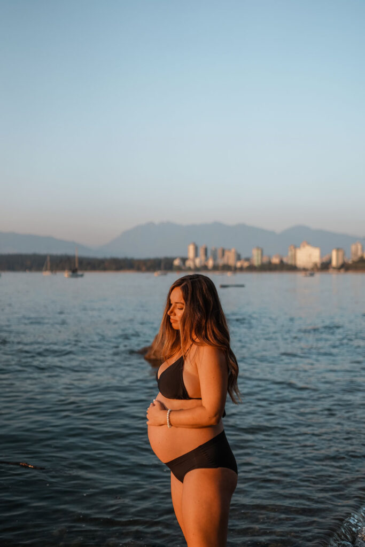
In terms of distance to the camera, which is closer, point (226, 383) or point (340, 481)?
point (226, 383)

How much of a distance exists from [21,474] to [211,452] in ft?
18.3

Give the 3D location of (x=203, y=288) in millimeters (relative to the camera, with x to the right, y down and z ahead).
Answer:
(134, 98, 3156)

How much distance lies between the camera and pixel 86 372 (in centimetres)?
1622

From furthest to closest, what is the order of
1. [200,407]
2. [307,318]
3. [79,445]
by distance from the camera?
[307,318] > [79,445] > [200,407]

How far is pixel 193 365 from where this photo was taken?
305 centimetres

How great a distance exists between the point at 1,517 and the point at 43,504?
56 centimetres

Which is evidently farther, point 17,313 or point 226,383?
point 17,313

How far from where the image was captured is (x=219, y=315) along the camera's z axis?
318cm

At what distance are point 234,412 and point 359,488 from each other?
4.54 metres

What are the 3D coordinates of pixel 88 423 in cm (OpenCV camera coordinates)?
(-196, 315, 1027)

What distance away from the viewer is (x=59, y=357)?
19.2 meters

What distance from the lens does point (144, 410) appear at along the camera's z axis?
454 inches

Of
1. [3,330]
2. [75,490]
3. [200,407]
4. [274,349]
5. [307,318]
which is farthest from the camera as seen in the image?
[307,318]

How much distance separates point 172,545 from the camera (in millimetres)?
5555

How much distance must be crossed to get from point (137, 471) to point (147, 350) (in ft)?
40.9

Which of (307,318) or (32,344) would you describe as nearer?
(32,344)

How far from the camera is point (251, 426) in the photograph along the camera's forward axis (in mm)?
10203

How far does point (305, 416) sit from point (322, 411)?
25.5 inches

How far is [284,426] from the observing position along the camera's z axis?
1012cm

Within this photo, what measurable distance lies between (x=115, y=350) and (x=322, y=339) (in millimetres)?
11182

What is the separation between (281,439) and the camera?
927cm

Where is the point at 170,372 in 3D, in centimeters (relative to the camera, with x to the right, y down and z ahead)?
(-8, 64, 317)
